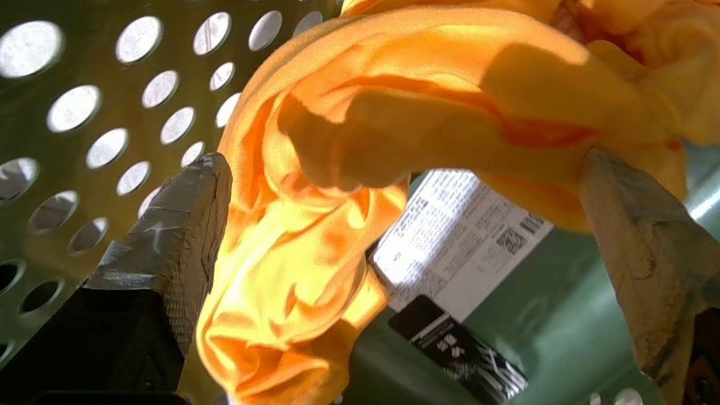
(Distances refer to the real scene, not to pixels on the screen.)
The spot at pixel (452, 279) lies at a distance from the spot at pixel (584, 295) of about 7.4 centimetres.
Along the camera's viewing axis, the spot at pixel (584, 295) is 26.6 centimetres out.
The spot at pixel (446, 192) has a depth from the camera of 25.6 centimetres.
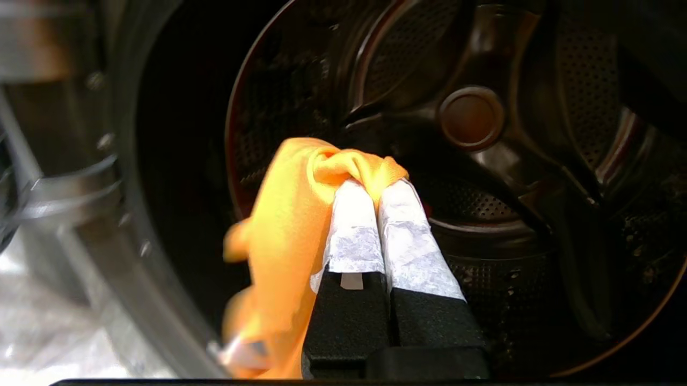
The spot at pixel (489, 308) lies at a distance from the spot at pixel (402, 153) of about 34.2 centimetres.
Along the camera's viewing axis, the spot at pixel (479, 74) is 60.1 centimetres out.
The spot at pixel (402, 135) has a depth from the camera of 72.4 centimetres.
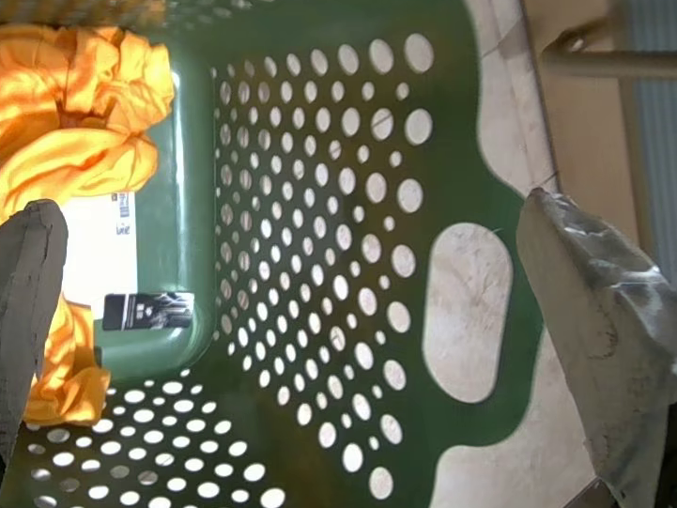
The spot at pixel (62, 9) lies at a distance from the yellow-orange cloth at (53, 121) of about 9.5 centimetres.
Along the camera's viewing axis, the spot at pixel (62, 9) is 44.6 centimetres out.
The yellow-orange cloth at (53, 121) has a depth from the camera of 49.2 centimetres.
